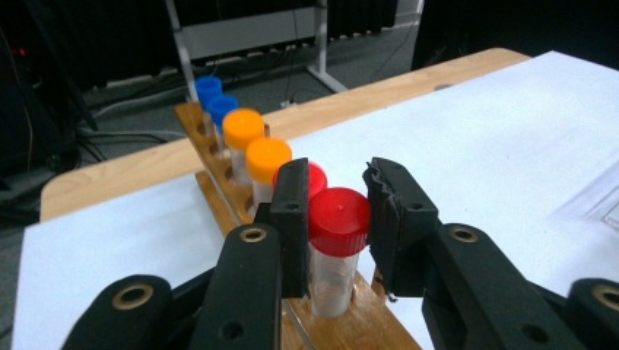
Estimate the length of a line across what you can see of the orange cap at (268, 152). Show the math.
Physical size ≈ 2.1 cm
Opposite edges: (249, 175), (280, 140)
Size in pixels = √((280 - 249)² + (175 - 140)²) = 47 px
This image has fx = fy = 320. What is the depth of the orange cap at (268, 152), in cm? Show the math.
Distance from the camera = focal length · physical size / size in pixels = 320 · 2.1 / 47 = 14.3 cm
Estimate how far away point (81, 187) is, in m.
0.336
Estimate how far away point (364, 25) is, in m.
2.393
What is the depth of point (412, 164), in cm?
33.4
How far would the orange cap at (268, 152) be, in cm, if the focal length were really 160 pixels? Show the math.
Distance from the camera = focal length · physical size / size in pixels = 160 · 2.1 / 47 = 7.1 cm
